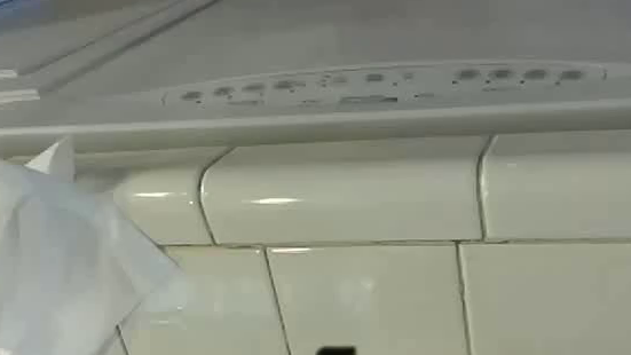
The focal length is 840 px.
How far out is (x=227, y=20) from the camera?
2.952 ft

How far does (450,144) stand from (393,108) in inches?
2.32

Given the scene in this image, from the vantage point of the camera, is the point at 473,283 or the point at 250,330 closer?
the point at 473,283

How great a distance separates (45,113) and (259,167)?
0.707ft

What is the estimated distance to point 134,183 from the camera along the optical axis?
0.490 meters

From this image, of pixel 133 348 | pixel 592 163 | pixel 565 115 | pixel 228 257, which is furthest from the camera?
pixel 133 348

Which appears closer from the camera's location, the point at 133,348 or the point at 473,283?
the point at 473,283

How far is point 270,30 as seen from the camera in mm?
803

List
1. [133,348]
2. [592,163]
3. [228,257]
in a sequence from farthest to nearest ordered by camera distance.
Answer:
[133,348]
[228,257]
[592,163]

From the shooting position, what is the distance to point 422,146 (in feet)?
1.460

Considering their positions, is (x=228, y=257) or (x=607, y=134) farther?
(x=228, y=257)

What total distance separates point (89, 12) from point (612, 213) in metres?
0.836

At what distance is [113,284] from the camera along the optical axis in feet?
1.740

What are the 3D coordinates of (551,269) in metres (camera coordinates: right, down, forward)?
(0.124, 0.048, 0.430)

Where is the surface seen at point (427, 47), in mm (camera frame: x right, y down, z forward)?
(84, -95, 628)

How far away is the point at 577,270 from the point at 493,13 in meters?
0.346

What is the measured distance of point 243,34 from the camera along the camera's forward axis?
31.41 inches

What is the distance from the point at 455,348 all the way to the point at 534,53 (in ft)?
0.707

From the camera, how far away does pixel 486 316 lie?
0.455 m

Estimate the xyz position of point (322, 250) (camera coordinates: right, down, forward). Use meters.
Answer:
(0.004, 0.041, 0.471)

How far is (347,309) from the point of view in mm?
483

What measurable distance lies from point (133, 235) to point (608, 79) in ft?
0.948

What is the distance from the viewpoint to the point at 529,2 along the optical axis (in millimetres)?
736
